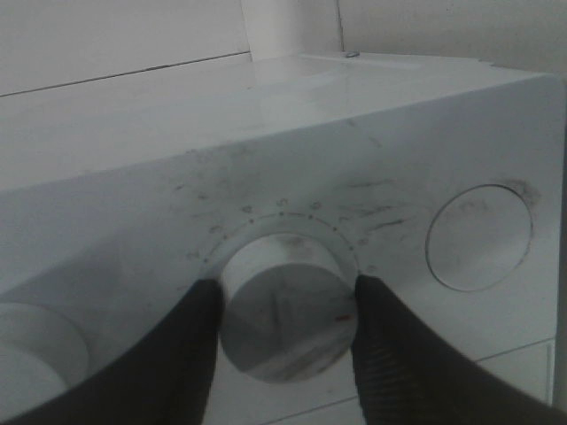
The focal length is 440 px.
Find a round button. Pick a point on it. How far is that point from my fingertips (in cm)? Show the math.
Where the fingertips would meet: at (283, 310), depth ≈ 12.0 cm
Round button: at (479, 236), depth ≈ 13.8 cm
Forward = object depth - fingertip depth = 13.8 - 12.0 = 1.8 cm
Right of the fingertips ≈ 6.1 cm
Down from the fingertips ≈ -1.8 cm
Distance = √(forward² + right² + down²) = √(1.8² + 6.1² + (-1.8)²) = 6.6 cm
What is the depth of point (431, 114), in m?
0.124
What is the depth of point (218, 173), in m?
0.117
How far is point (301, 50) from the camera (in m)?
0.511
